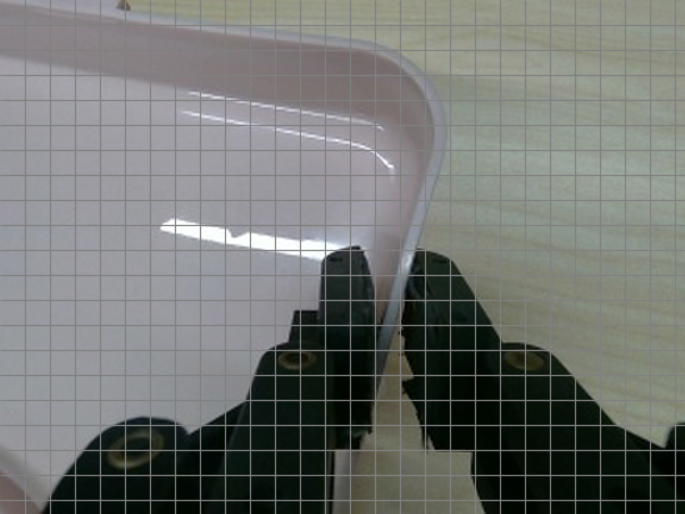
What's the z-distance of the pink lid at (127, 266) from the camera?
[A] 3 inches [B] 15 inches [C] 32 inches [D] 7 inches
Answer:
[D]
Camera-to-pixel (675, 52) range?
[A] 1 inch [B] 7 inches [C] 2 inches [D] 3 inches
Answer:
[B]
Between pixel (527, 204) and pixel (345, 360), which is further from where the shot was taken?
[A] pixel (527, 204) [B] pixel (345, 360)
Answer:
[A]
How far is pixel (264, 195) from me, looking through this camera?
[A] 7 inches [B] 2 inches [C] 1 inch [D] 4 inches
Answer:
[A]
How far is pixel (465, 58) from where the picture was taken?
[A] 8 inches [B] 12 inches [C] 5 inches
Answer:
[A]
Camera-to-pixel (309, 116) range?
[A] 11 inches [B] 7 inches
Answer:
[B]
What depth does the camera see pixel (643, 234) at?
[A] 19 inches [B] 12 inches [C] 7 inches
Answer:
[C]
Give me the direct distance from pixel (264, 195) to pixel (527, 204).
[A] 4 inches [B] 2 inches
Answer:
[A]
